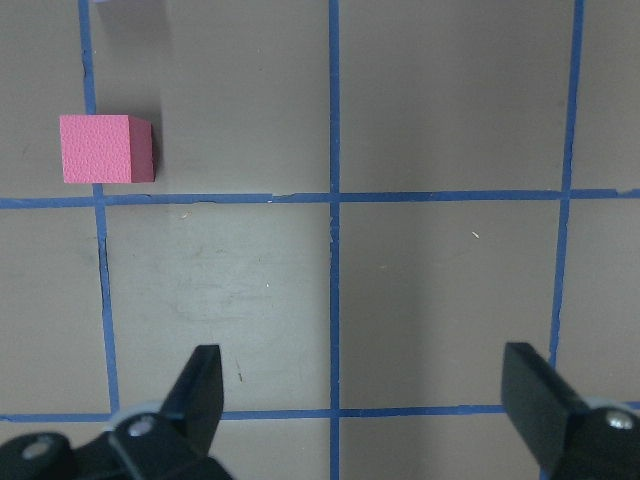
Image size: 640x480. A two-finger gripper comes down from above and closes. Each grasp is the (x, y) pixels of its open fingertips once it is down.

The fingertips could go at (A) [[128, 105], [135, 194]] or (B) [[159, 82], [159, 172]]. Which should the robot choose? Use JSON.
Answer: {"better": "A", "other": "slips"}

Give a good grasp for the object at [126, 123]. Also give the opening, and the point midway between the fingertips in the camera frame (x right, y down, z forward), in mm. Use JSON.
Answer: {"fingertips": [[102, 103], [125, 196]], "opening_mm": 87, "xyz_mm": [-201, -82, 438]}

